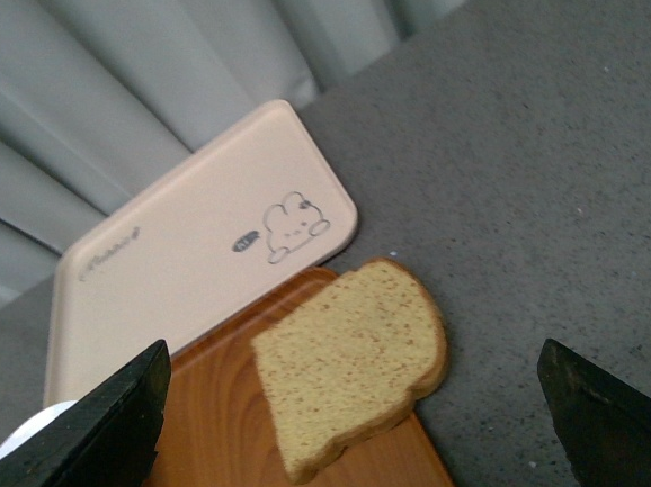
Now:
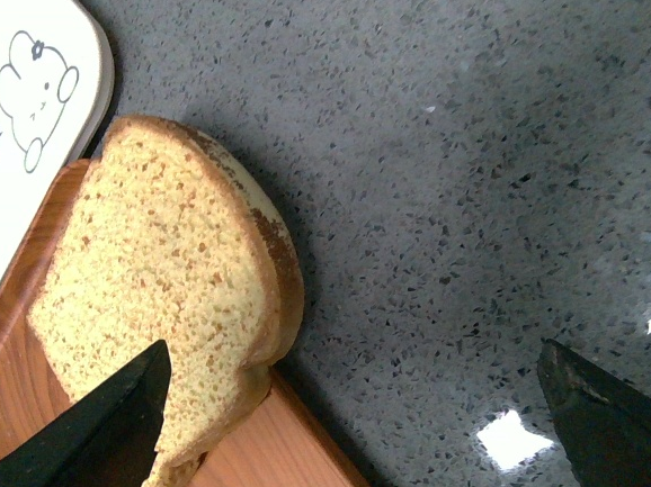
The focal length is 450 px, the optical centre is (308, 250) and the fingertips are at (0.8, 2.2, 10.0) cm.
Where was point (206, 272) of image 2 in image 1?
[405, 338]
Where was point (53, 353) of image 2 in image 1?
[264, 363]
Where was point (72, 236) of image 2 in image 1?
[316, 302]
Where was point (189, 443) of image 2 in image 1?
[358, 425]
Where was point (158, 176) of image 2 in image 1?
[391, 287]
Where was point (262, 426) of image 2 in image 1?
[390, 443]
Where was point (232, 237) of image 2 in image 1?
[426, 325]
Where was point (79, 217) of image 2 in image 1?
[326, 294]
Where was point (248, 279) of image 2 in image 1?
[429, 345]
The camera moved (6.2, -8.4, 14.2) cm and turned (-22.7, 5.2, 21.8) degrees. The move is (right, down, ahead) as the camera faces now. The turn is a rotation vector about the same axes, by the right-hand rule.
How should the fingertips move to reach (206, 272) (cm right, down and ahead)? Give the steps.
Same point in image 1: (405, 338)
Lens distortion: small
Without the rotation = (405, 338) rotated by (22.7, -5.2, -21.8) degrees = (356, 127)
Parallax in x = 356 - 206 = 150 px
Pixels from centre = 356 - 308 = 48 px
Depth = (focal length · move right - pixels from centre · move ahead) / parallax = (450 · 6.2 - 48 · 14.2) / 150 = (2790 - 681.6) / 150 = 2108.4 / 150 = 14.1 cm
Right of the camera = (x - centre x) · depth / focal length = (206 - 308) · 14.1 / 450 = -3.2 cm
Down from the camera = (y - centre y) · depth / focal length = (272 - 250) · 14.1 / 450 = 0.7 cm
From the fingertips = (right, down, depth) - fingertips = (-3.2, 0.7, 14.1) - (0.8, 2.2, 10.0) = (-4.0, -1.5, 4.1) cm
If I closed now, would that point be between the fingertips? no
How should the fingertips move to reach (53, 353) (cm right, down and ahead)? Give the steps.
Same point in image 1: (264, 363)
Lens distortion: small
Without the rotation = (264, 363) rotated by (22.7, -5.2, -21.8) degrees = (236, 202)
Parallax in x = 236 - 53 = 183 px
Pixels from centre = 236 - 308 = -72 px
Depth = (focal length · move right - pixels from centre · move ahead) / parallax = (450 · 6.2 - (-72) · 14.2) / 183 = (2790 - (-1022.4)) / 183 = 3812.4 / 183 = 20.8 cm
Right of the camera = (x - centre x) · depth / focal length = (53 - 308) · 20.8 / 450 = -11.8 cm
Down from the camera = (y - centre y) · depth / focal length = (353 - 250) · 20.8 / 450 = 4.8 cm
From the fingertips = (right, down, depth) - fingertips = (-11.8, 4.8, 20.8) - (0.8, 2.2, 10.0) = (-12.6, 2.6, 10.8) cm
If I closed now, would that point be between the fingertips? no
